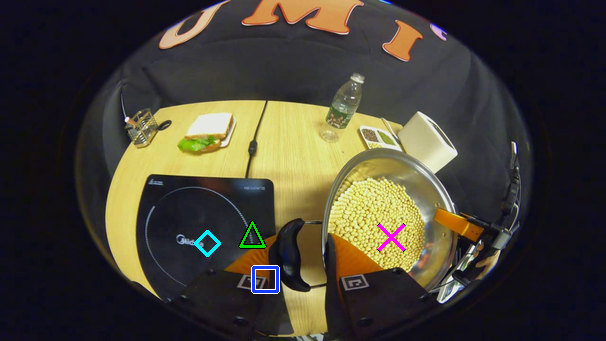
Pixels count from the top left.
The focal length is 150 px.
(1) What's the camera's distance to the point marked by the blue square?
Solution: Looks like 2.6 inches.
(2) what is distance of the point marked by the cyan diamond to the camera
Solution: Estimated at 6.6 inches.
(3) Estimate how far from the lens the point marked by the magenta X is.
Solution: Estimated at 7.3 inches.
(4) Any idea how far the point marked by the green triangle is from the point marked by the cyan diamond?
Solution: They're about 3.0 inches apart.
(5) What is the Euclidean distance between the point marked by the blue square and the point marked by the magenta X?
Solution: Somewhere around 8.0 inches.
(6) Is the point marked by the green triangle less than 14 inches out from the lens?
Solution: Yes
